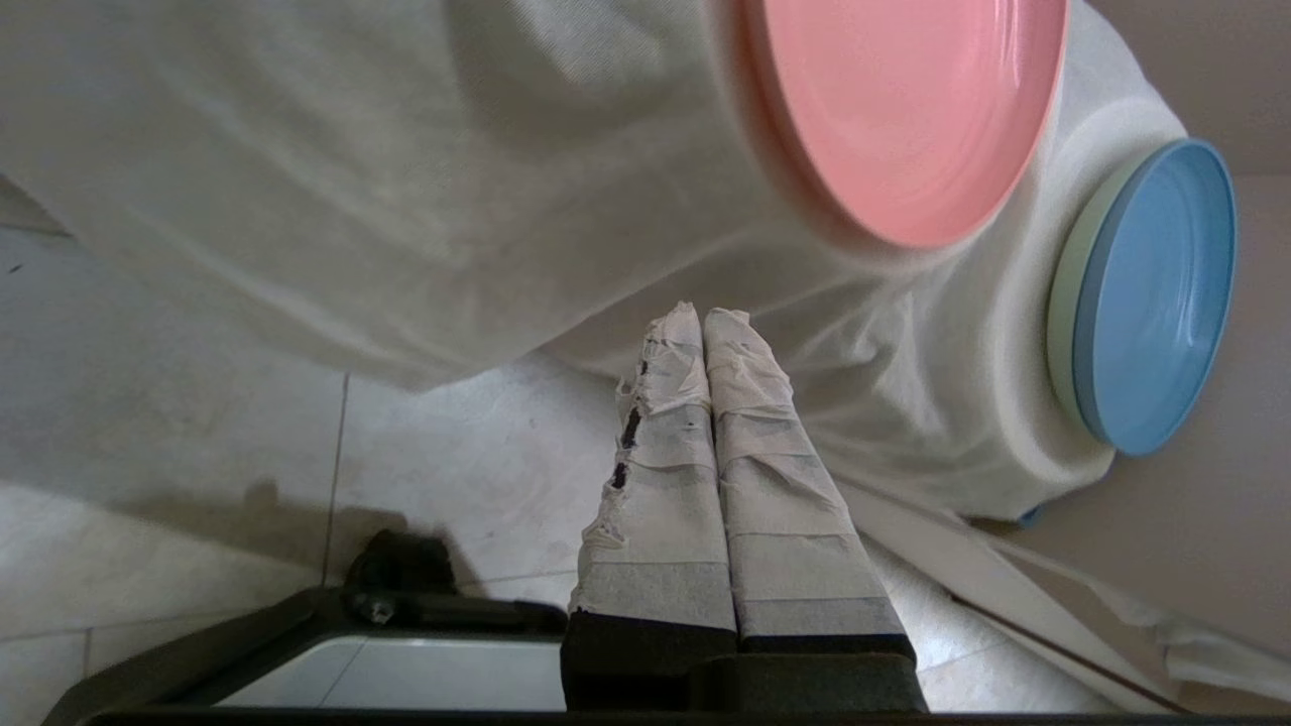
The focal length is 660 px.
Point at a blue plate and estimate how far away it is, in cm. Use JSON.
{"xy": [1163, 260], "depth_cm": 43.2}
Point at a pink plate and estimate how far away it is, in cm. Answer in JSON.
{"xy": [908, 82], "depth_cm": 27.0}
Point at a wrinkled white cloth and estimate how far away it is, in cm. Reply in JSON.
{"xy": [437, 183], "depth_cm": 24.7}
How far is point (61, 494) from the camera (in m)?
0.522
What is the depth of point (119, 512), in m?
0.545
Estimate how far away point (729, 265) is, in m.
0.281
